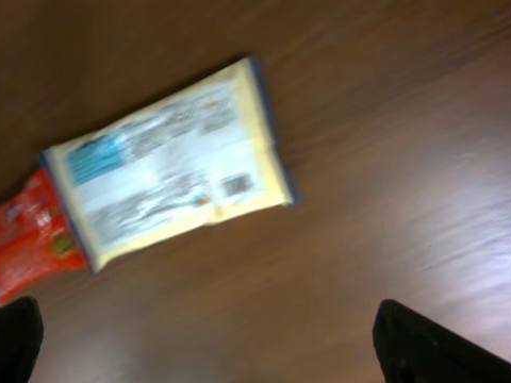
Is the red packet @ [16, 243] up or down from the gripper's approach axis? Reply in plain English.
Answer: For pointing at the red packet @ [16, 243], the required vertical shift in the gripper's own frame is down.
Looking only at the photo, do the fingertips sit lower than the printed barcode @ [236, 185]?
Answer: Yes.
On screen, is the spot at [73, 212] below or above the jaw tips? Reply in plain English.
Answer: In the photo, the spot at [73, 212] is above the jaw tips.
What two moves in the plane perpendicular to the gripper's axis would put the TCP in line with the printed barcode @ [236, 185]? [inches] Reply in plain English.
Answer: To line the gripper up with the printed barcode @ [236, 185] in its own frame, it should move 1.0 in to the right and 2.2 in down.
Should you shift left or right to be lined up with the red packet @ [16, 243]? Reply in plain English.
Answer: With the gripper as reference, the red packet @ [16, 243] sits to the left.
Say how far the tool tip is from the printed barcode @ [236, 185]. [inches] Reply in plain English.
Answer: The printed barcode @ [236, 185] sits 8.8 in from the gripper's fingertips.
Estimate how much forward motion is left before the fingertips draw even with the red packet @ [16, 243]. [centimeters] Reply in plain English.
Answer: Projected onto the approach axis, the distance from the fingertips to the red packet @ [16, 243] comes to 23.8 cm.
